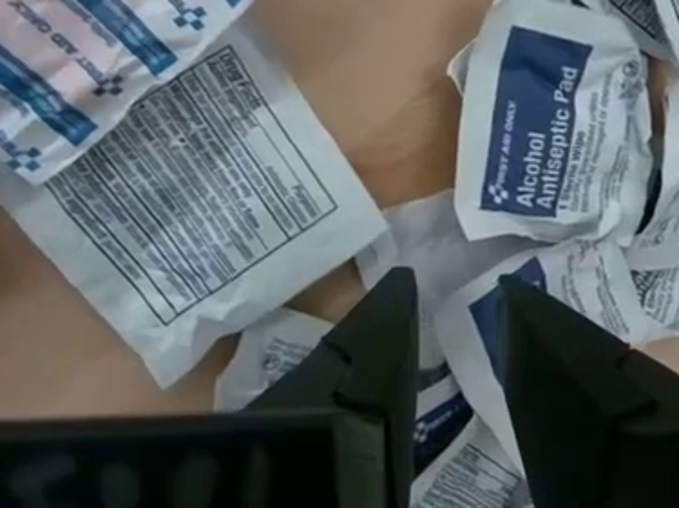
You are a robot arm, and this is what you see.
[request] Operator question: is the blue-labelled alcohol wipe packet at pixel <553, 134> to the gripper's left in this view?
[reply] No
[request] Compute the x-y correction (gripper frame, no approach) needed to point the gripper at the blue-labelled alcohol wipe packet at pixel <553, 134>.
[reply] It's 2.0cm right and 2.5cm up in the gripper's frame.
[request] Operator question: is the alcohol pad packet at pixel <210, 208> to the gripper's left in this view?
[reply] Yes
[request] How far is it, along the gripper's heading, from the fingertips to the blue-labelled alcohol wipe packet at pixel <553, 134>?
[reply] Around 2.4cm forward.
